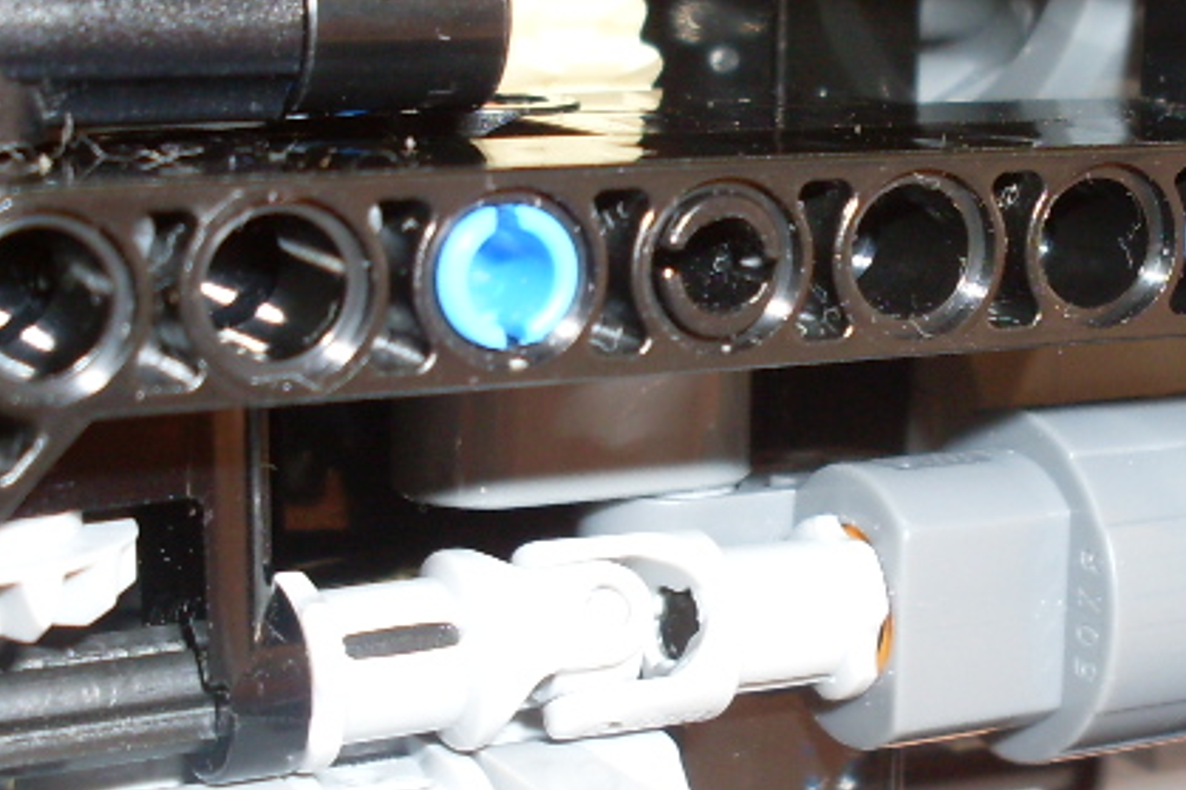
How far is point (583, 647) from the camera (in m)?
0.120
